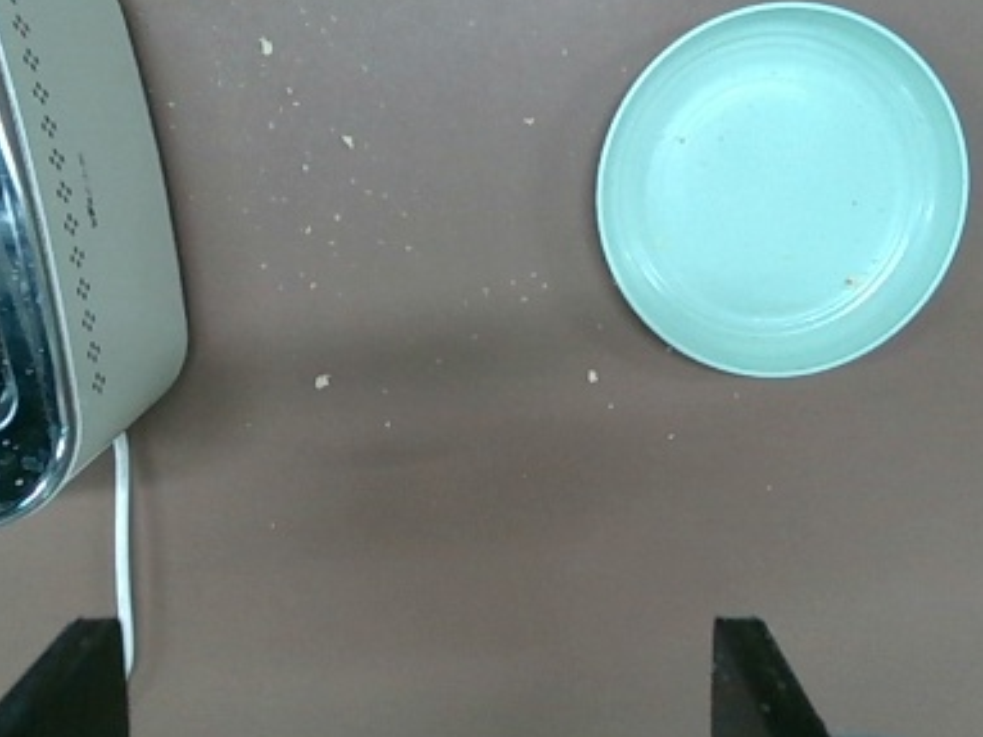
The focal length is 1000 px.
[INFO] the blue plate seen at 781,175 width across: 197 millimetres
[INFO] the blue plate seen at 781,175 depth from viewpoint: 541 millimetres
